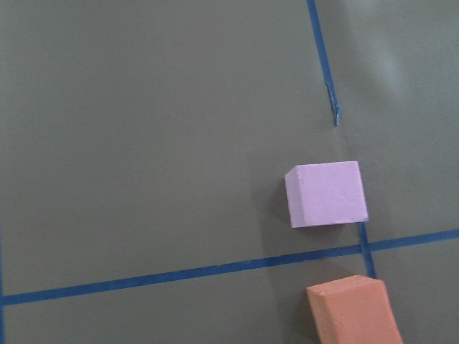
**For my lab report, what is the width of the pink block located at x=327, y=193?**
8.0 centimetres or so.

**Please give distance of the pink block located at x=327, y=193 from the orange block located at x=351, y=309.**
My estimate is 10.8 centimetres.

